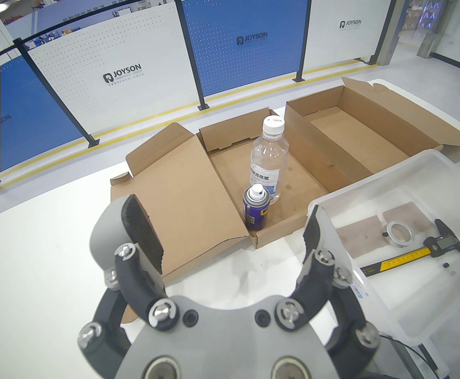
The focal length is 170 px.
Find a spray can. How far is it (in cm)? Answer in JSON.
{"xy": [255, 210], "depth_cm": 27.5}
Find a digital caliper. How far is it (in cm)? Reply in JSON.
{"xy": [406, 257], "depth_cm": 27.3}
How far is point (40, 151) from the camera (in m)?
1.969
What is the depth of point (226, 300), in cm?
28.2
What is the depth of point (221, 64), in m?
2.009
